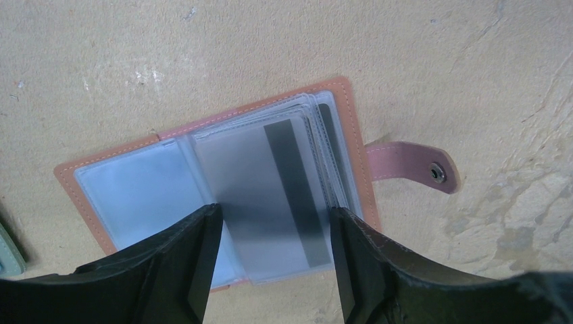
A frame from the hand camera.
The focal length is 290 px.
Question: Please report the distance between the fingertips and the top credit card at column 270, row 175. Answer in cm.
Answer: 1.9

